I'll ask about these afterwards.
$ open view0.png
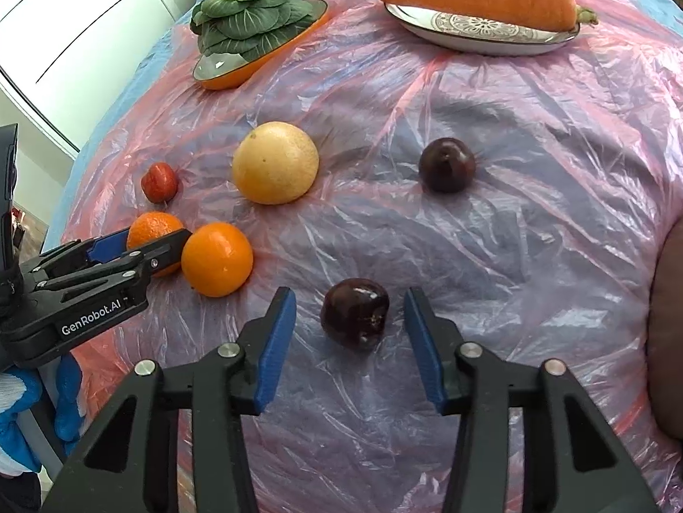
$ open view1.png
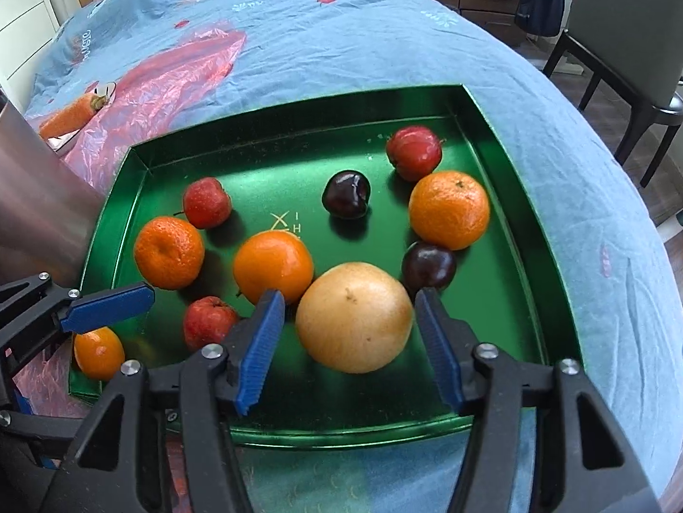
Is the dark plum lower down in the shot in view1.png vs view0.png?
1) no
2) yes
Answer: 1
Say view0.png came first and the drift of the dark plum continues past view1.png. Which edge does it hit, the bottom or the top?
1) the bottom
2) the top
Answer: 2
